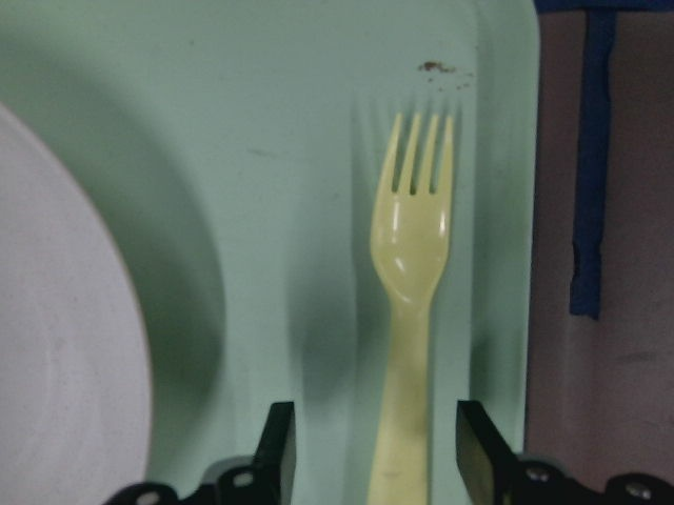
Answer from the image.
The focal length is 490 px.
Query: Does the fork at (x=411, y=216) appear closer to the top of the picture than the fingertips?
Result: yes
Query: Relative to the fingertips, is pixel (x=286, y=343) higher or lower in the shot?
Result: higher
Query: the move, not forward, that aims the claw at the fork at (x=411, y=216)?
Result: right: 0 in, up: 3 in
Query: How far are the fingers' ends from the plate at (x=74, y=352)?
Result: 4 in
